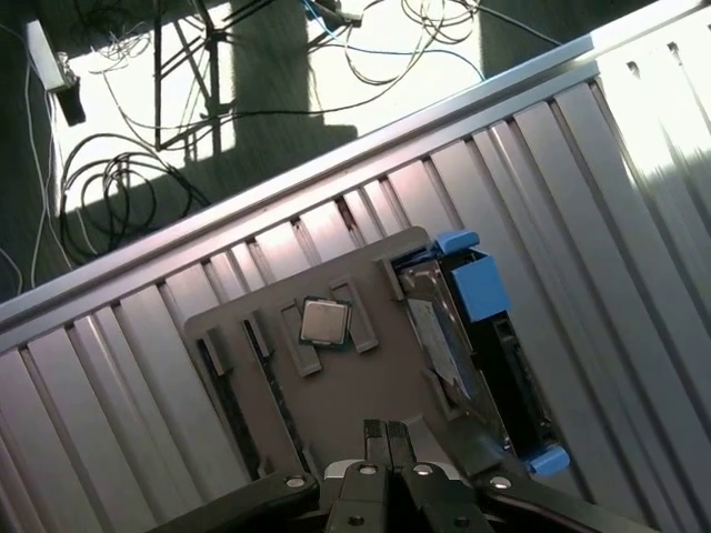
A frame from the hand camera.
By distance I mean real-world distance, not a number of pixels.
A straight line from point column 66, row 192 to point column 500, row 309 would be 133.3 cm long.
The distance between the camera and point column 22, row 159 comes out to 118.8 cm.
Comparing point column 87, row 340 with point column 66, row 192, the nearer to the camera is point column 87, row 340.
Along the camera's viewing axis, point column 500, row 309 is 20.2 cm out.
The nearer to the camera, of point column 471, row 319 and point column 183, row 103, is point column 471, row 319.
